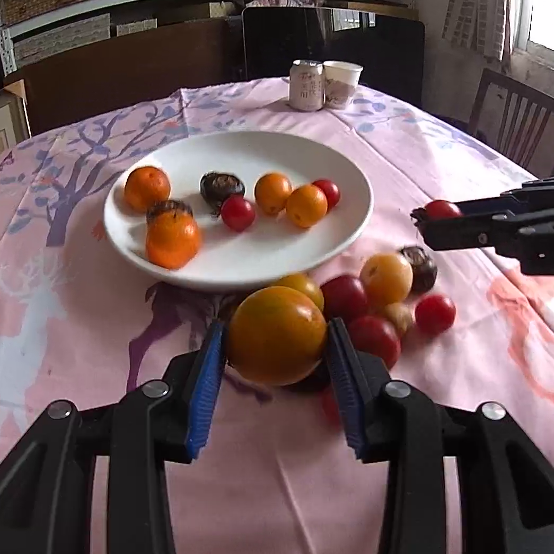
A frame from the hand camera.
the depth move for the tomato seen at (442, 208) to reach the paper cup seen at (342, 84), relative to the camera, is farther
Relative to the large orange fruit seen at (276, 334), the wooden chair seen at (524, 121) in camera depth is farther.
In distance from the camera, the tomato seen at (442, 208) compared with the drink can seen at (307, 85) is closer.
